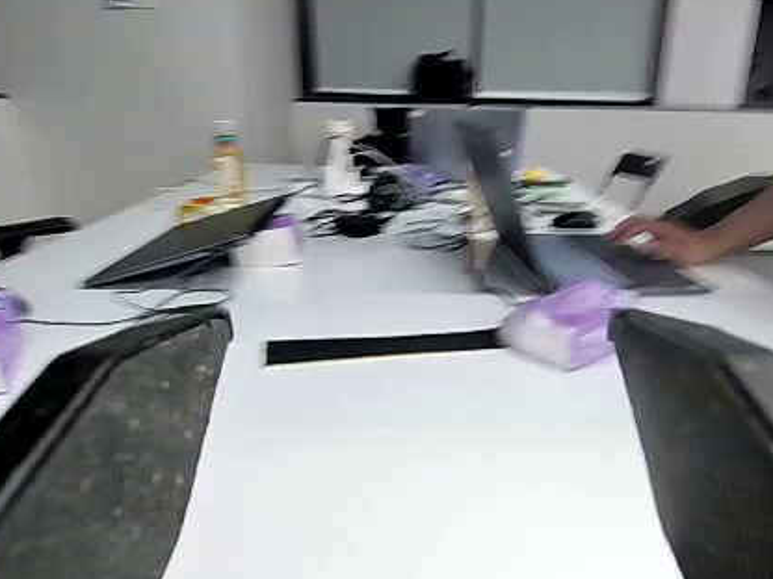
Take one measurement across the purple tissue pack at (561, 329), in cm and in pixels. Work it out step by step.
Physical size ≈ 9.9 cm
Edge pixels: (548, 365), (581, 280)
Size in the image = √((581 - 548)² + (365 - 280)²) = 91 px
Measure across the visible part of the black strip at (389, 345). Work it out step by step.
Physical size ≈ 25.0 cm
Edge pixels: (266, 353), (497, 339)
Size in the image = √((497 - 266)² + (353 - 339)²) = 231 px
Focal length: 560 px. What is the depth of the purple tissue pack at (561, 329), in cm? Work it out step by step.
Depth = focal length · physical size / size in the image = 560 · 9.9 / 91 = 60.9 cm
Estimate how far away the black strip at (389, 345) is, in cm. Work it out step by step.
Depth = focal length · physical size / size in the image = 560 · 25.0 / 231 = 60.6 cm
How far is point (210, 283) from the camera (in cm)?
79.2
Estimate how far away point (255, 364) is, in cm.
56.8
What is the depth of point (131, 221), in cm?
114.1
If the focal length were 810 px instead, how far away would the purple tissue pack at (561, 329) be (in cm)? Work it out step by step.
Depth = focal length · physical size / size in the image = 810 · 9.9 / 91 = 88.1 cm
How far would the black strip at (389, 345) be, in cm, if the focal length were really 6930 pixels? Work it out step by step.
Depth = focal length · physical size / size in the image = 6930 · 25.0 / 231 = 750.0 cm
